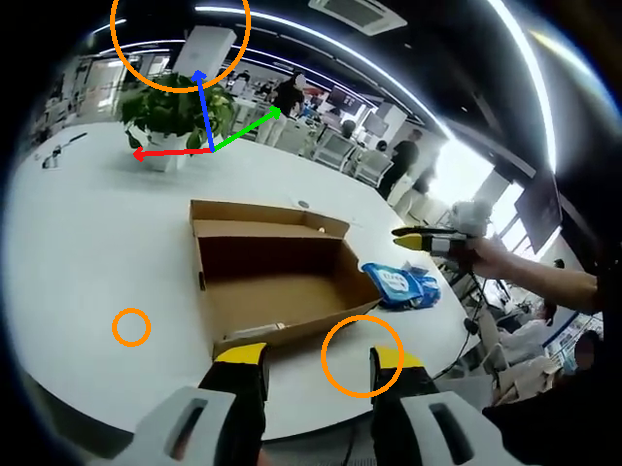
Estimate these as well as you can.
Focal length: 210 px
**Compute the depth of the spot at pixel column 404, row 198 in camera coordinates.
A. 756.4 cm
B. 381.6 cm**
B

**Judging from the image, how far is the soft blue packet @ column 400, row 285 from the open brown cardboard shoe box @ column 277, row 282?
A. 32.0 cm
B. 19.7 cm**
A

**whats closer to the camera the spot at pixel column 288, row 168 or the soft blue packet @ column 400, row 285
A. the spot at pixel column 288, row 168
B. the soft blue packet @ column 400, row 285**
B

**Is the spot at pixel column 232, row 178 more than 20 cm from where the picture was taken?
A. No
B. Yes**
B

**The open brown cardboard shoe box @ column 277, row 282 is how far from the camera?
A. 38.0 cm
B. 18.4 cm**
A

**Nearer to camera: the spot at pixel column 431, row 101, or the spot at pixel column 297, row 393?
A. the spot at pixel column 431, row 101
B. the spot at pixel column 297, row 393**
B

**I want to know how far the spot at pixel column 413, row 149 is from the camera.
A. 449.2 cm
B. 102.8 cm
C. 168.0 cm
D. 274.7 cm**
D

